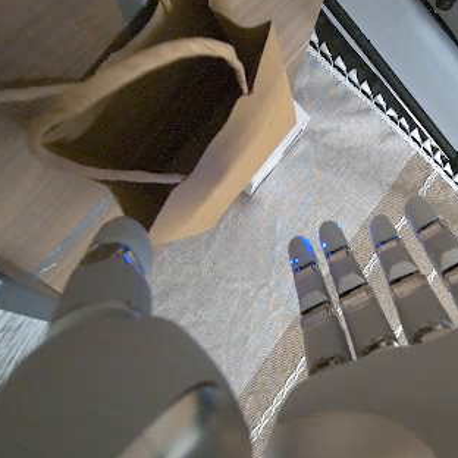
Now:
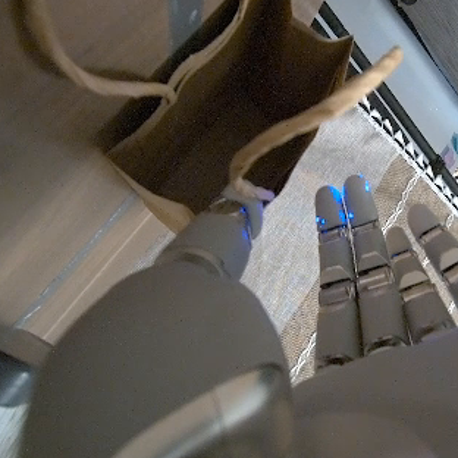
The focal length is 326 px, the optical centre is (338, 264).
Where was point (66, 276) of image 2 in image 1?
[79, 240]
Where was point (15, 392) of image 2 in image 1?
out of view
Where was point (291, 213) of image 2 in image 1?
[305, 208]
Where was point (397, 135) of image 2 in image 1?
[413, 133]
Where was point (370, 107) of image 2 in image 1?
[386, 106]
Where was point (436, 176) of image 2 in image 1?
[456, 174]
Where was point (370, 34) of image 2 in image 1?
[405, 43]
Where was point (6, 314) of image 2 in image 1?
[20, 260]
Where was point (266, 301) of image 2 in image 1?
[279, 291]
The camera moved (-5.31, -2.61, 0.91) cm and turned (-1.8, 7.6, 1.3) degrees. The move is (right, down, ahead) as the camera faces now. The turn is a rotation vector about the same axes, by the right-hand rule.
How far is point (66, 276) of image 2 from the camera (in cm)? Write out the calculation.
Match in image 1: (79, 240)
Lens distortion: small
Without the rotation = (79, 240) rotated by (1.8, -7.6, -1.3) degrees = (-2, 233)
Parallax in x = -2 - 66 = -68 px
Pixels from centre = -2 - 338 = -340 px
Depth = (focal length * move right - pixels from centre * move ahead) / parallax = (326 * (-5.31) - (-340) * 0.91) / (-68) = (-1731.06 - (-309.4)) / (-68) = -1421.66 / (-68) = 20.9 cm
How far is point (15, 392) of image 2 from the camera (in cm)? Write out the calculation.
Match in image 1: out of view, so can't triangulate
Depth ≈ 10.0 cm
